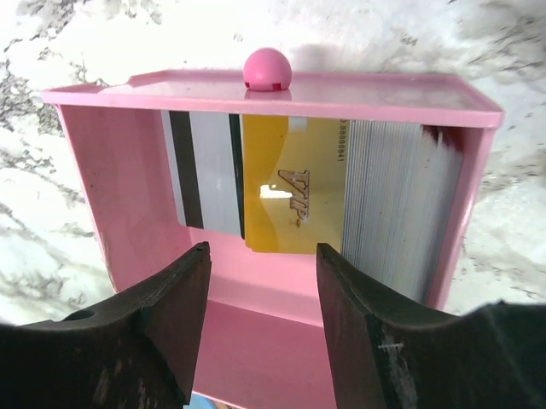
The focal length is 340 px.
[request] Guess how far the spot at pixel (52, 313) is from the lens. Measure in centimetres.
[reply] roughly 36.1 centimeters
[request] Estimate how far from the lens the spot at pixel (255, 68) is. Measure in centimetres.
[reply] roughly 12.4 centimeters
[request] What's the distance to the spot at pixel (201, 100) from the camera position? Measure in centimetres.
[reply] roughly 10.0 centimeters
[request] For the spot at pixel (441, 289) and the spot at pixel (458, 18), whose distance to the camera is larger?
[reply] the spot at pixel (458, 18)
[request] What's the as-the-crow-flies distance from the spot at pixel (52, 313) to the spot at pixel (282, 236)? Measure in centimetres.
[reply] roughly 32.2 centimeters
[request] Checking: how far is the spot at pixel (213, 116) from my camera right now? Measure in centimetres.
[reply] roughly 17.1 centimeters
[request] What is the Euclidean distance between the spot at pixel (213, 116) and the spot at pixel (458, 18)? Measure in centimetres.
[reply] roughly 11.6 centimeters
[request] Estimate depth: the spot at pixel (282, 236). Measure in centimetres.
[reply] roughly 18.1 centimeters
